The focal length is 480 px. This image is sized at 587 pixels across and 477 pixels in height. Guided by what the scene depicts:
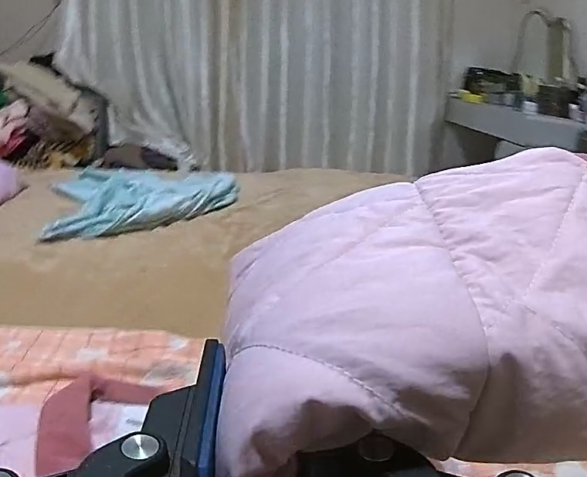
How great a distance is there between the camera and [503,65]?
2603mm

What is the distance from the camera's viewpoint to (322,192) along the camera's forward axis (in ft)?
4.589

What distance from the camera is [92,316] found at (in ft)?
2.217

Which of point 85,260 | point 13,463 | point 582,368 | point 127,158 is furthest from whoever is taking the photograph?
point 127,158

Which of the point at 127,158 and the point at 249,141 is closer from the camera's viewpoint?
the point at 127,158

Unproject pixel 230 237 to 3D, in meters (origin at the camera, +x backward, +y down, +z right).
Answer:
(-1.016, -0.002, -0.135)

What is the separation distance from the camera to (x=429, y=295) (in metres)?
0.085

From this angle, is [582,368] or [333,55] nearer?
[582,368]

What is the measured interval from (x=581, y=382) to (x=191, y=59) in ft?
8.565

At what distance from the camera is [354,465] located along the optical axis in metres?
0.073

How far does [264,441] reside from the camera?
2.84 inches

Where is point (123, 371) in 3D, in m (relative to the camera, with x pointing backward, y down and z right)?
(-0.536, 0.163, -0.204)

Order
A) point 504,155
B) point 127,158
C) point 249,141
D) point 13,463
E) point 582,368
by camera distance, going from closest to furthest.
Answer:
1. point 582,368
2. point 13,463
3. point 504,155
4. point 127,158
5. point 249,141

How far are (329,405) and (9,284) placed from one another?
0.862m

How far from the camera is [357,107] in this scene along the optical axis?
8.520ft

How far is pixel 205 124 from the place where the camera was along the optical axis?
2.541 m

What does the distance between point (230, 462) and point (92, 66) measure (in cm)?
271.6

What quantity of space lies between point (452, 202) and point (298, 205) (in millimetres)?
1153

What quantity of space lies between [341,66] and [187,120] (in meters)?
0.910

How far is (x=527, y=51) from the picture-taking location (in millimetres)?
2393

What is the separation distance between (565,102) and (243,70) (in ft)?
5.544

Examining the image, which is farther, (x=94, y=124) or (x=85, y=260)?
(x=94, y=124)

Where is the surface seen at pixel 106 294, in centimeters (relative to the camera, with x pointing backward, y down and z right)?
(-74.8, 9.5, -31.1)
